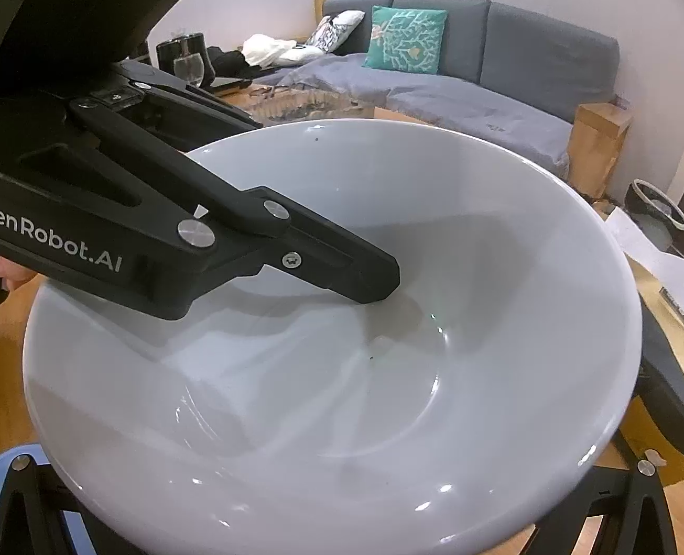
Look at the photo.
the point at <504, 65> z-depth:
1068 mm
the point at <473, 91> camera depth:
1085 mm
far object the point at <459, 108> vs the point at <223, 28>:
the point at <223, 28>
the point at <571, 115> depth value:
950 mm
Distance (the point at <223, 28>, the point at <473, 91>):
1491 mm
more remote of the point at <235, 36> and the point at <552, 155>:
the point at <235, 36>
